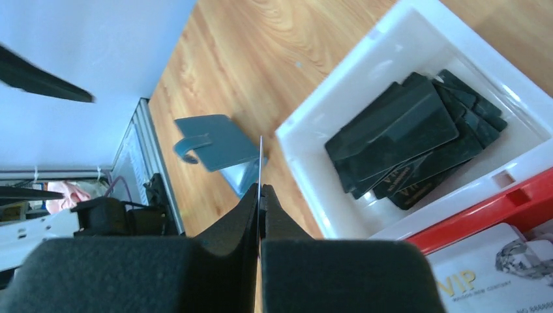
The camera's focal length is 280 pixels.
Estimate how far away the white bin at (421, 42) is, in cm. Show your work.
Physical span ≈ 17.8 cm
Edges: (293, 175), (511, 65)
Span in the image = √((511 - 293)² + (175 - 65)²) = 244 px
Distance from the camera = focal length × physical span / span in the image = 280 × 17.8 / 244 = 20.4 cm
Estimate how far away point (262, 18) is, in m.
0.38
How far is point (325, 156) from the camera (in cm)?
27.7
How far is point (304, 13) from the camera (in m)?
0.32
